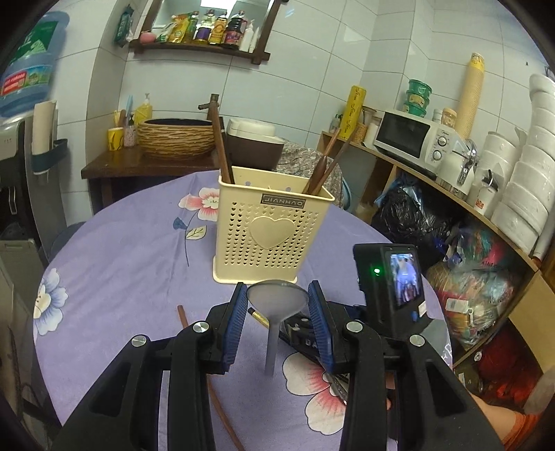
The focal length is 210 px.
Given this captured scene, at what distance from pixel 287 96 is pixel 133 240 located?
3.905 ft

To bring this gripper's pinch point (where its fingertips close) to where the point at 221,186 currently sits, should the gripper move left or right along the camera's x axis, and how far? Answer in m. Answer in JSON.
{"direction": "left", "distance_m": 0.060}

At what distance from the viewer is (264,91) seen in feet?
3.397

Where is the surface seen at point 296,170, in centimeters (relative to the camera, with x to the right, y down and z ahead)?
(8.0, -26.9, 88.9)

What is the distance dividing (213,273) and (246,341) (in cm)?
11.7

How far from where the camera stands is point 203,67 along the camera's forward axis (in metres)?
0.828

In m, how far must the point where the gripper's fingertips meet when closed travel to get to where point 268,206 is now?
0.132

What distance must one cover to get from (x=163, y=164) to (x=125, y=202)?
33.9cm

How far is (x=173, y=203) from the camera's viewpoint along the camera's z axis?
0.442 metres

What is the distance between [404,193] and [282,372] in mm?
871

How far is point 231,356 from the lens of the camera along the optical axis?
2.98 inches

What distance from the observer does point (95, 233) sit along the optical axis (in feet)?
0.937

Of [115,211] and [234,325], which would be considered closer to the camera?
[234,325]

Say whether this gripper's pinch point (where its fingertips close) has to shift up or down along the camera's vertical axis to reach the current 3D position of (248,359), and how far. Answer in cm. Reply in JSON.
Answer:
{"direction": "down", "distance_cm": 11.1}

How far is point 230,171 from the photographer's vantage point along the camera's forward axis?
26.3cm

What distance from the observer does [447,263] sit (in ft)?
2.073

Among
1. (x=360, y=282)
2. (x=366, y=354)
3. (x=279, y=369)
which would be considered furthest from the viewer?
(x=279, y=369)

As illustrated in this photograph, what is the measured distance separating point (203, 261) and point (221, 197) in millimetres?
143

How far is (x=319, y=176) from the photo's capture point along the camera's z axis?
28.8 cm

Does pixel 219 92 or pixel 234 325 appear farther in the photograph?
pixel 219 92

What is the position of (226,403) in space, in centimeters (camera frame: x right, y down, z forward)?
(-5.2, 17.4, 16.0)

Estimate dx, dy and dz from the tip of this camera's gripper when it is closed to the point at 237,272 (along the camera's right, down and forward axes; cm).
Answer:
(-5.8, 2.3, 17.1)

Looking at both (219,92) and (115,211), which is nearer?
(115,211)

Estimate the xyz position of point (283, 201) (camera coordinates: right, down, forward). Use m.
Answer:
(0.006, -0.036, 0.243)

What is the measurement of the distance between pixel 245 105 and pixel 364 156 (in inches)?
31.47

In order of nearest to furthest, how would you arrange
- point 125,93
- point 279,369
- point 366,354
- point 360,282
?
1. point 366,354
2. point 360,282
3. point 279,369
4. point 125,93

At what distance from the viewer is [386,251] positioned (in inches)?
5.91
